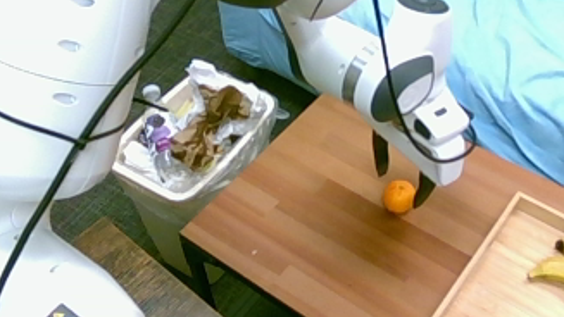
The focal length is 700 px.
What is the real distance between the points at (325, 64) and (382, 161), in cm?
29.2
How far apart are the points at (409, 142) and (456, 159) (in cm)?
7.8
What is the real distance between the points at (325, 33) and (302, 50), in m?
0.037
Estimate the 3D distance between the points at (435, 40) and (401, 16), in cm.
5.3
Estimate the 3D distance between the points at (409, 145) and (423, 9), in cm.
23.0
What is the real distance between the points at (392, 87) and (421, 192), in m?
0.273
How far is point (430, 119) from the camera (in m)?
0.942
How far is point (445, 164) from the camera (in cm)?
95.9
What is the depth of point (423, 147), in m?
0.992
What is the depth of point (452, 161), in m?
0.965
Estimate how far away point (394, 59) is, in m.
0.843
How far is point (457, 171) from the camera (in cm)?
98.6
